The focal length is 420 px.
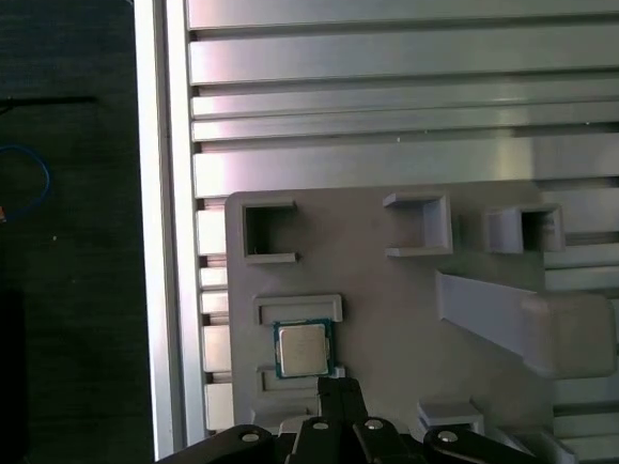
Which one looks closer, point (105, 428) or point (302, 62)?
point (302, 62)

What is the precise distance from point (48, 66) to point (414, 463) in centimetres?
139.9

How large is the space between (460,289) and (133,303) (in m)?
1.06

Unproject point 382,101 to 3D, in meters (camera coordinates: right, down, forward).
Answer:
(0.052, -0.093, 0.298)

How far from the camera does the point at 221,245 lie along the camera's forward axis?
0.963ft

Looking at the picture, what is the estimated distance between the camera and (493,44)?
0.30m

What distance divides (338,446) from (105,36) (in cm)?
134.4

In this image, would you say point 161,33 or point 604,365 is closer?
point 604,365

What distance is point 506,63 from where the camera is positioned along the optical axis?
0.980 feet

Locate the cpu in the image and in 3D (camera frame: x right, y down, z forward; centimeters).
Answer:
[302,349], at (-0.5, 7.5, 27.2)

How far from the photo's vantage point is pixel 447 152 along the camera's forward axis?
29.6 cm

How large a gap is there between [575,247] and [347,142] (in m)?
0.18

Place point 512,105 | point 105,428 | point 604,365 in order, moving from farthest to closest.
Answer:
point 105,428
point 512,105
point 604,365

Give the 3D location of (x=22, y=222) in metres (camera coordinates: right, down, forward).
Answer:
(-0.781, -0.025, 1.150)

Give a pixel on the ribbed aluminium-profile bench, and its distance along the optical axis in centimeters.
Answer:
(401,73), 29.8 centimeters

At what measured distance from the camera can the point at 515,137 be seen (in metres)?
0.30

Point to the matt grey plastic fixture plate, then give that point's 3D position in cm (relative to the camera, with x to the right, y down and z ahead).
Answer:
[368,298], at (4.0, 4.5, 28.7)

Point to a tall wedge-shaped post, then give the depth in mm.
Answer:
(528, 325), 157 mm

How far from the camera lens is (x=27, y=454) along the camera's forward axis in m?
1.13

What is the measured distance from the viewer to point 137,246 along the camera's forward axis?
1.15 m

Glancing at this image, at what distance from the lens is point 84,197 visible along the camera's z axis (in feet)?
3.79
